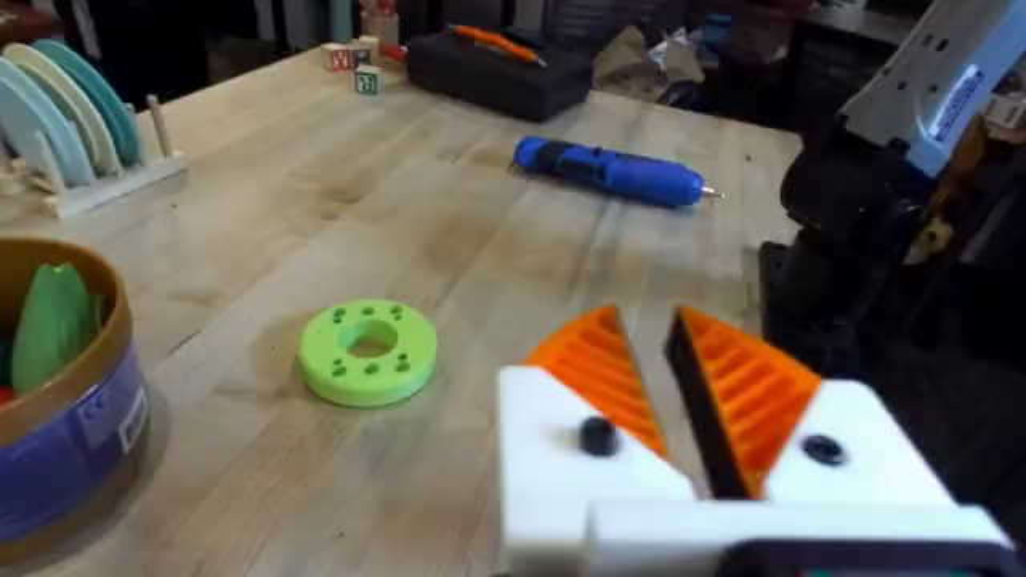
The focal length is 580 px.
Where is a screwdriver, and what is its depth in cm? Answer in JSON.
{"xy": [609, 170], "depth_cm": 61.9}
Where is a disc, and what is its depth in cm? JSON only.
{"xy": [367, 348], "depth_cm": 39.8}
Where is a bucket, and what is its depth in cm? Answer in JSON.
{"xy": [64, 425], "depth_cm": 23.3}
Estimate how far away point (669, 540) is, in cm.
8.7
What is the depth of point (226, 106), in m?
0.721
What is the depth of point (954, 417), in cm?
148.6
